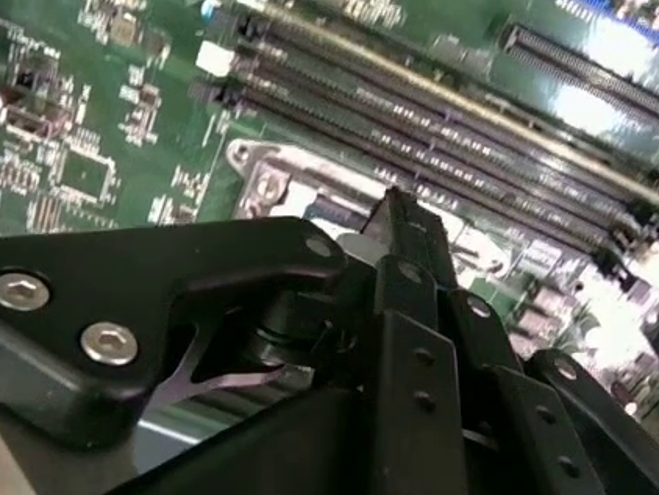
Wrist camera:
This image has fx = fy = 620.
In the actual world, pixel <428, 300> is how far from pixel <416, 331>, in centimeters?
1.8 cm
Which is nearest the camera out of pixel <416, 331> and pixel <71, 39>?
pixel <416, 331>
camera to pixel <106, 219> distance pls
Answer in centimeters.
21.9 cm
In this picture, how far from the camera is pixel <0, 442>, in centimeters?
7.0 cm
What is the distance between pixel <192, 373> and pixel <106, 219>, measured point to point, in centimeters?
13.1 cm
